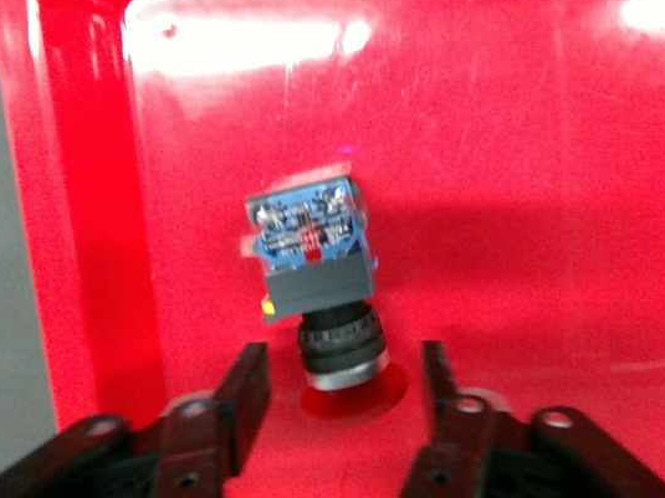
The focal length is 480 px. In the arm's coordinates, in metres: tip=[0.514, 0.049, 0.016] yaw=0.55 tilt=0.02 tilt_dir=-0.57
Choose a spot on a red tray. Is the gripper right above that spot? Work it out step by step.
Red tray: pixel (536, 78)
Going straight down, the gripper lands at: (345, 387)
Gap right in the image: about 0.071 m
Gap up in the image: about 0.105 m
Image right, in the arm's axes = (cos(yaw), sin(yaw)) = (cos(0.55), sin(0.55)) = (0.853, 0.523)
Image up, in the arm's axes = (-sin(yaw), cos(yaw)) = (-0.523, 0.853)
Move = gap right * image right + gap up * image up = 0.071 * (0.853, 0.523) + 0.105 * (-0.523, 0.853) = (0.006, 0.127) m
Goal = tip + move = (0.514, 0.049) + (0.006, 0.127) = (0.520, 0.176) m
Length of the move = sqrt(0.006^2 + 0.127^2) = 0.127 m
Lined up (within 0.02 m)? 0.127 >= 0.02, so no
